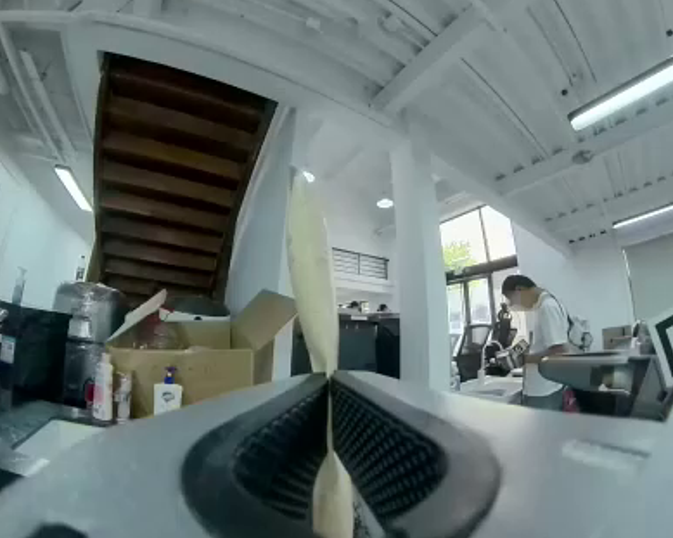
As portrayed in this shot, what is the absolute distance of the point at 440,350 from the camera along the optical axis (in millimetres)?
1523

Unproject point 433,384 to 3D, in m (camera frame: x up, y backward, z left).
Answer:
(-0.683, -1.440, -0.569)

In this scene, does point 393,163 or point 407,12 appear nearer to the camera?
point 407,12

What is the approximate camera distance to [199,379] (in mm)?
818

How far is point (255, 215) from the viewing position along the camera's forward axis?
2061 millimetres

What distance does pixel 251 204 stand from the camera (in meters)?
2.312

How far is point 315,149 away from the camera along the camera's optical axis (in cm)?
546.0

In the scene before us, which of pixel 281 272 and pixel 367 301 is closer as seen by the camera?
pixel 281 272

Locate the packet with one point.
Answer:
(310, 303)

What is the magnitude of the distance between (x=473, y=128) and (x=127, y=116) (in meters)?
2.788

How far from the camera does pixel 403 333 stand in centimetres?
165.9

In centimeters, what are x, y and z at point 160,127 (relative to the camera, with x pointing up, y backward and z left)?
(101.8, -149.2, 127.3)

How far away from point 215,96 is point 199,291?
1.984 metres

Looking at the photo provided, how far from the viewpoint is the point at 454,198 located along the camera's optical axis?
5.985m

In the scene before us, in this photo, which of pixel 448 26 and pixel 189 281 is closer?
pixel 448 26

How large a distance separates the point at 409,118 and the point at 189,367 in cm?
216.5

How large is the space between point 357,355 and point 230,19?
218.0 cm

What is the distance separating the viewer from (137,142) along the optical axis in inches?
60.18
